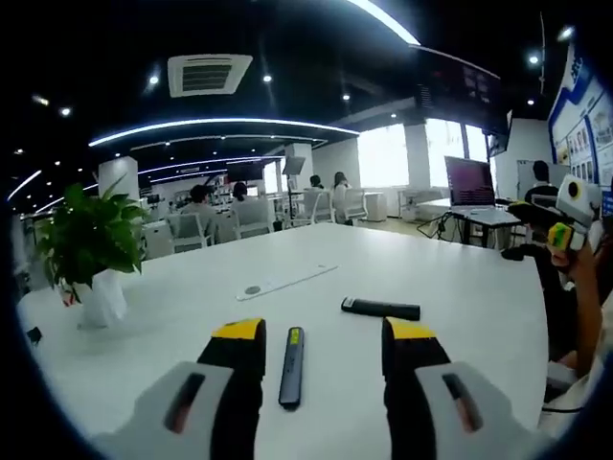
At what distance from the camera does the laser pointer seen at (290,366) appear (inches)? 8.8
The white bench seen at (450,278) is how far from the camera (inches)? 17.0
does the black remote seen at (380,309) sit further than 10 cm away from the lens yes
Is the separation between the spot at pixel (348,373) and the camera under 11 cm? no
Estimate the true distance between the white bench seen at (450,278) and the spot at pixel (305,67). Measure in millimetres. 3331
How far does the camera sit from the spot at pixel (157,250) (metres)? 2.262
